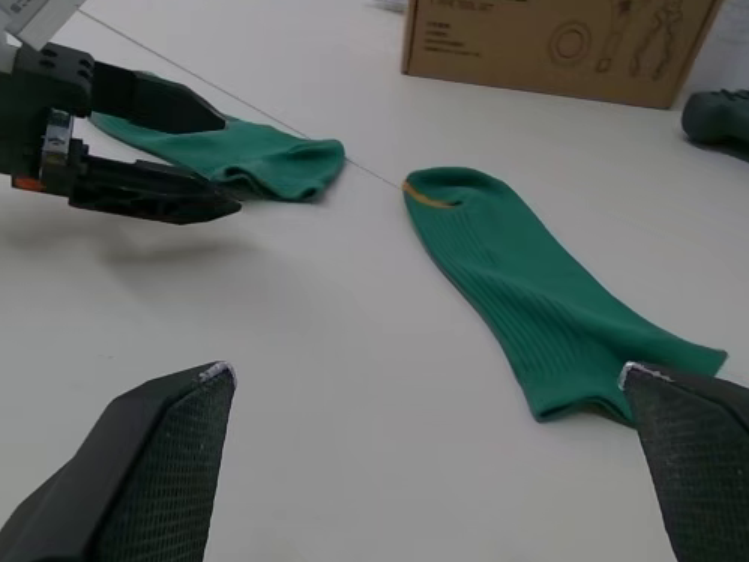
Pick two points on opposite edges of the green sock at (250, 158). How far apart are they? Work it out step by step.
Actual size ≈ 17.0 cm
Edge pixels: (94, 125), (337, 177)
Size in the image = sqrt((337 - 94)^2 + (177 - 125)^2) = 249 px
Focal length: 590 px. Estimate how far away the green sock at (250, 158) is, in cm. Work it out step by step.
Distance from the camera = focal length * actual size / size in the image = 590 * 17.0 / 249 = 40.3 cm
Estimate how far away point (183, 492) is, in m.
0.077
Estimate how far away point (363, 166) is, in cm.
40.3
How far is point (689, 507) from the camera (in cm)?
8.1
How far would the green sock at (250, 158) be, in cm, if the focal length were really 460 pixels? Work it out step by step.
Distance from the camera = focal length * actual size / size in the image = 460 * 17.0 / 249 = 31.4 cm
